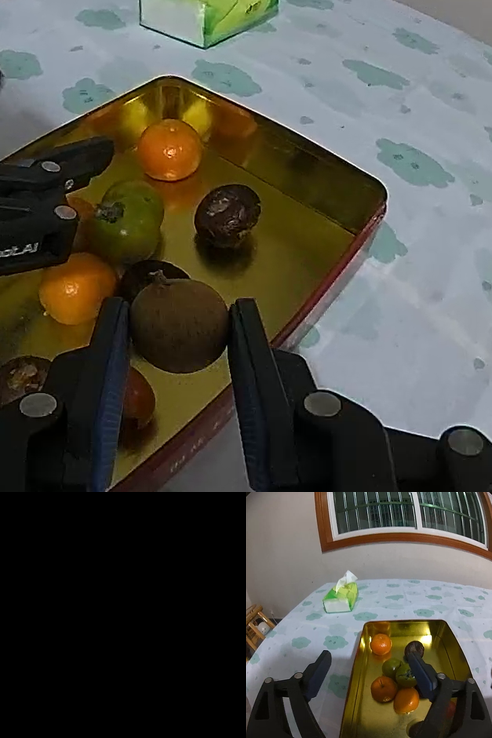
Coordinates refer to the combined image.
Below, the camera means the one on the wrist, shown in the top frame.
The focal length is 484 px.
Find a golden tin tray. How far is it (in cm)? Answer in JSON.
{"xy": [369, 195], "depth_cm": 25.8}
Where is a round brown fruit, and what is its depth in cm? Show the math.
Pixel: (180, 326)
Edges: (179, 278), (179, 374)
Size in pixels = 374 − 278 = 96 px
Real size ≈ 2.3 cm
Depth = focal length × real size / size in pixels = 484 × 2.3 / 96 = 11.6 cm
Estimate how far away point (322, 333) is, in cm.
24.0
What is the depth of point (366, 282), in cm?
26.3
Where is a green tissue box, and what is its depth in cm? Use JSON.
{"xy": [212, 2], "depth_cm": 44.0}
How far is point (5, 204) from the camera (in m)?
0.141
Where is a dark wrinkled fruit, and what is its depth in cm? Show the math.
Pixel: (227, 212)
Edges: (205, 241), (249, 187)
Size in pixels = √((249 − 205)² + (241 − 187)²) = 70 px
Real size ≈ 4.0 cm
Depth = focal length × real size / size in pixels = 484 × 4.0 / 70 = 27.7 cm
